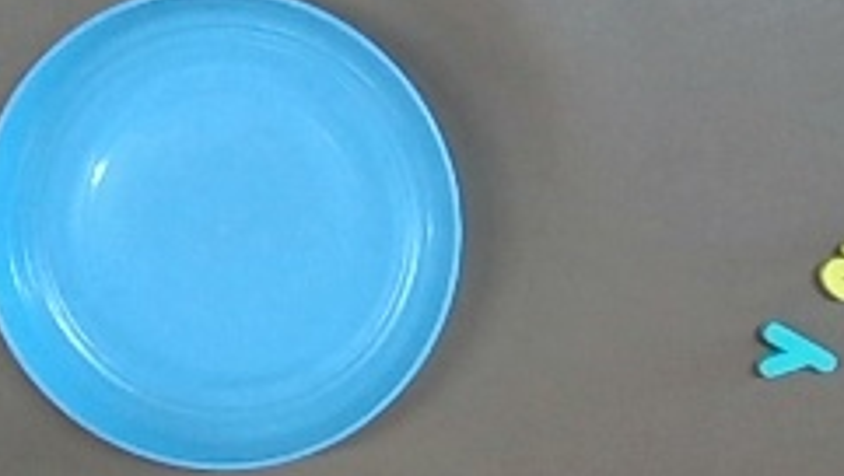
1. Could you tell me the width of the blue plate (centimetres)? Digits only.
19.8
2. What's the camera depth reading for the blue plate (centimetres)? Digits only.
57.2
